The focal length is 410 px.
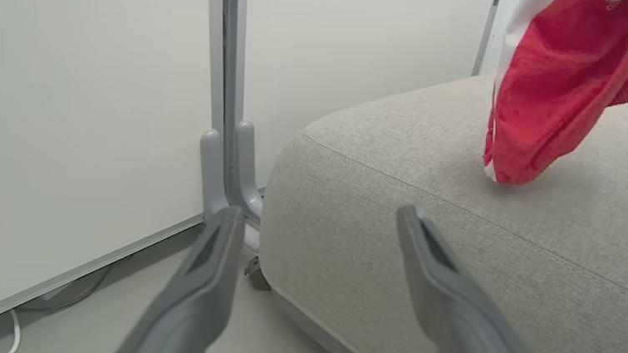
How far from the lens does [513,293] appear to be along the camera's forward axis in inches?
12.42

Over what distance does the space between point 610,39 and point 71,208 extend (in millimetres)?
644

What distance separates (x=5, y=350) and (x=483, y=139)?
2.275 feet

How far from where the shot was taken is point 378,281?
40.8cm

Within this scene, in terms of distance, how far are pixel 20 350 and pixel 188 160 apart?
364 millimetres

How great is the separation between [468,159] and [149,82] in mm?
454

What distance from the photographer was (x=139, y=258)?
760 millimetres

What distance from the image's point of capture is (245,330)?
63.0 cm

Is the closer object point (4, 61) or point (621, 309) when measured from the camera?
point (621, 309)

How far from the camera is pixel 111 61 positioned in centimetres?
54.5

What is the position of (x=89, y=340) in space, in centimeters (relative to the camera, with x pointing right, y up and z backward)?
(-32.8, -24.1, -59.2)

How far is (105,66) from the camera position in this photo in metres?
0.541

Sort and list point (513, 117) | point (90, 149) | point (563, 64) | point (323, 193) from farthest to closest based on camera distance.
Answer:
point (90, 149) > point (323, 193) > point (513, 117) > point (563, 64)

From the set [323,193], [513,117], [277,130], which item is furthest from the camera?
[277,130]

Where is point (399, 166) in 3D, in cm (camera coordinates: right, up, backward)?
(8.9, 1.0, -41.2)

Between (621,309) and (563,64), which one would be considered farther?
(563,64)

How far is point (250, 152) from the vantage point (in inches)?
31.43

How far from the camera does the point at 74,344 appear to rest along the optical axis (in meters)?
0.585

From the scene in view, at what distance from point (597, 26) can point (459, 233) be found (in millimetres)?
192

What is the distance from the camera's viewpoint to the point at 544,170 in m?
0.379

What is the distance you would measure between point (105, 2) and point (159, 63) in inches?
4.15

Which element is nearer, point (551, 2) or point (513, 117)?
point (551, 2)

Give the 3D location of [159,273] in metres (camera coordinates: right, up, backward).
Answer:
(-0.275, -0.175, -0.732)
